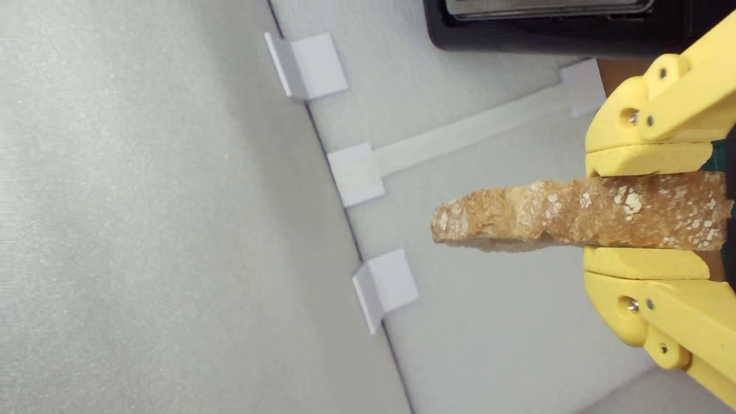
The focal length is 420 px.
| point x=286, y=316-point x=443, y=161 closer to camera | point x=286, y=316 |
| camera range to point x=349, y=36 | 19.4 inches |
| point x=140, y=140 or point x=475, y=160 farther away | point x=475, y=160 |
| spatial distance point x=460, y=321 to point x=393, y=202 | 7.7 inches |
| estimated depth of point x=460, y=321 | 23.1 inches |
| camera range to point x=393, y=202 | 21.4 inches |
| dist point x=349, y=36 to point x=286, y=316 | 12.7 inches |
